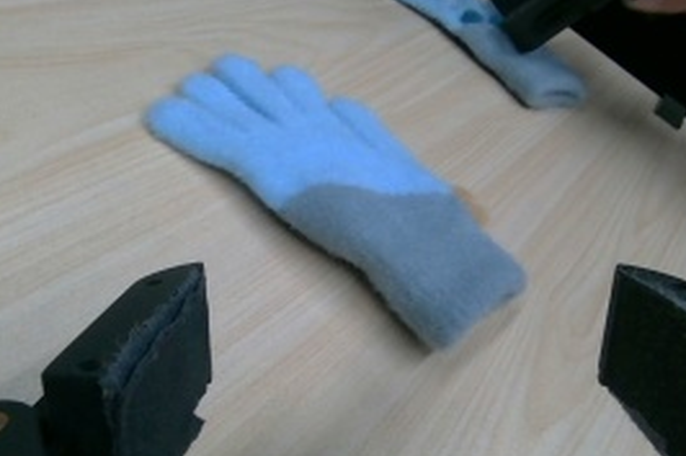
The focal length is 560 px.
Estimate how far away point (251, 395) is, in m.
0.139
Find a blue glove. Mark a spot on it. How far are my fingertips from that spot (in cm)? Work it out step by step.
Where the fingertips would meet: at (406, 300), depth ≈ 11.4 cm
Blue glove: at (308, 148), depth ≈ 19.0 cm
Forward = object depth − fingertip depth = 19.0 − 11.4 = 7.6 cm
Right of the fingertips ≈ -2.7 cm
Down from the fingertips ≈ -4.6 cm
Straight-line distance = √(forward² + right² + down²) = √(7.6² + (-2.7)² + (-4.6)²) = 9.3 cm
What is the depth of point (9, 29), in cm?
18.3
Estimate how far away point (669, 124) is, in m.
0.393
